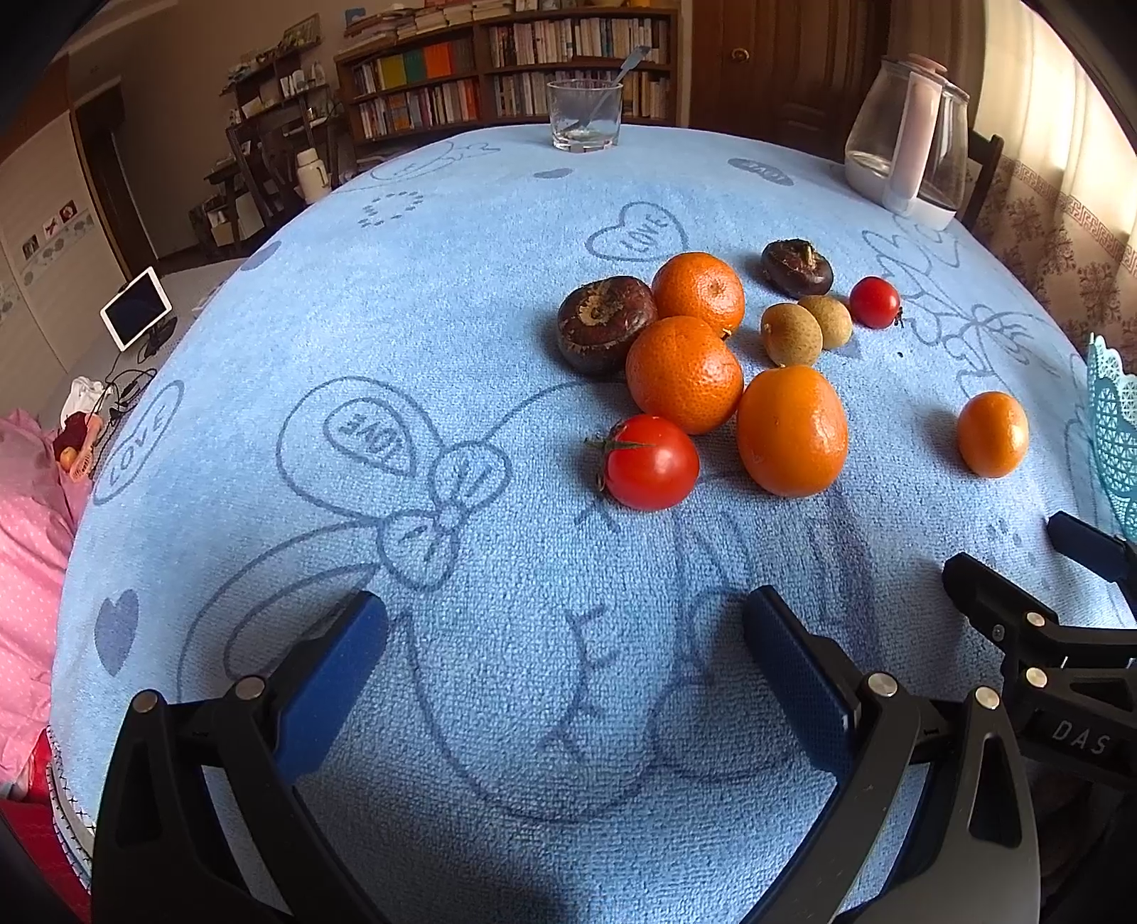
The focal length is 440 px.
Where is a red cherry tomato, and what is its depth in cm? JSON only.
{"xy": [649, 470], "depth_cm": 11.6}
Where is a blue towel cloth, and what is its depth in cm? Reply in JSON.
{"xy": [566, 739], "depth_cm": 8.9}
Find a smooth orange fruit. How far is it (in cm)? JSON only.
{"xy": [684, 377], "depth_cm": 12.3}
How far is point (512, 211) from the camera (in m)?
0.250
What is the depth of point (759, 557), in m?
0.115
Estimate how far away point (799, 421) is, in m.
0.111
